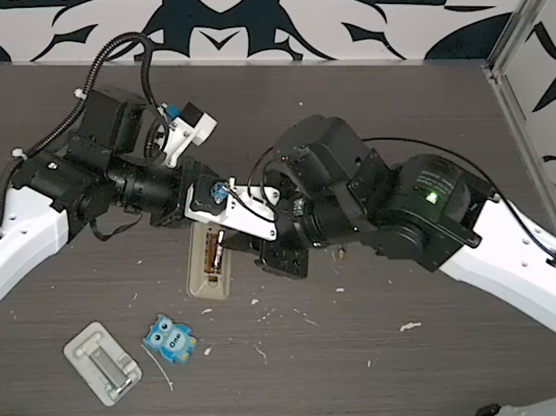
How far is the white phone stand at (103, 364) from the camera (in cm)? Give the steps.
Edges: (74, 336), (132, 393)
Actual size ≈ 11.5 cm
Apparent size = sqrt((132 - 74)^2 + (393 - 336)^2) = 81 px
Focal length ≈ 590 px
Depth = focal length * actual size / apparent size = 590 * 11.5 / 81 = 83.8 cm
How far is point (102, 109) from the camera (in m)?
0.61
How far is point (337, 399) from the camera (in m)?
0.82
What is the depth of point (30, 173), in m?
0.57
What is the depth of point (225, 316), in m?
0.90
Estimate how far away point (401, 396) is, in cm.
82.6
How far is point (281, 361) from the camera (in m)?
0.85
